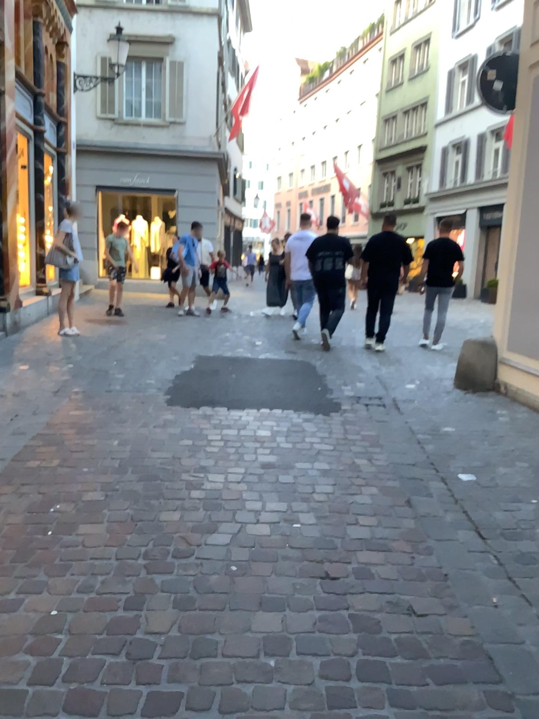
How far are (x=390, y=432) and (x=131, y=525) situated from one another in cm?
212

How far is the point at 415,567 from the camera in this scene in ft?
7.89

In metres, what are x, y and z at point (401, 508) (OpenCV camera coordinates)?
(0.66, 0.77, 2.96)

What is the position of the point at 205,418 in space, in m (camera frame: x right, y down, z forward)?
(-0.45, 0.48, 4.28)

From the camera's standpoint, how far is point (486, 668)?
184 cm

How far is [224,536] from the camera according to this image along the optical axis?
101 inches

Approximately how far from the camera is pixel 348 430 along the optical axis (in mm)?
4191

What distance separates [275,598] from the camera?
6.96 feet

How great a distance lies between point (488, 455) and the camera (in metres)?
3.77

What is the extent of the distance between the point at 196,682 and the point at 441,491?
1871 mm

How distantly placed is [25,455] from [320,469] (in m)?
1.72

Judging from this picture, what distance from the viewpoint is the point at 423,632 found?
199cm

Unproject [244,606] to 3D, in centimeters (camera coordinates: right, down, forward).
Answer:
(-8, 88, 206)

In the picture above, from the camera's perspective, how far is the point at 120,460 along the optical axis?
3412 millimetres

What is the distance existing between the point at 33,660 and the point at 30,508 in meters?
1.11

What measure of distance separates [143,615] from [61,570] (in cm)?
45

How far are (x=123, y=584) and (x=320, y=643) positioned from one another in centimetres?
75

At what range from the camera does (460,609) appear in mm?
2135
